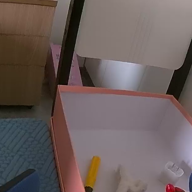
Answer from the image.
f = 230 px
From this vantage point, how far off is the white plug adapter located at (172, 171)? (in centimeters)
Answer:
about 45.5 centimetres
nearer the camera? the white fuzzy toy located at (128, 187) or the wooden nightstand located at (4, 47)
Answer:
the white fuzzy toy
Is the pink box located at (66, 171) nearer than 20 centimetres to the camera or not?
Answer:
no
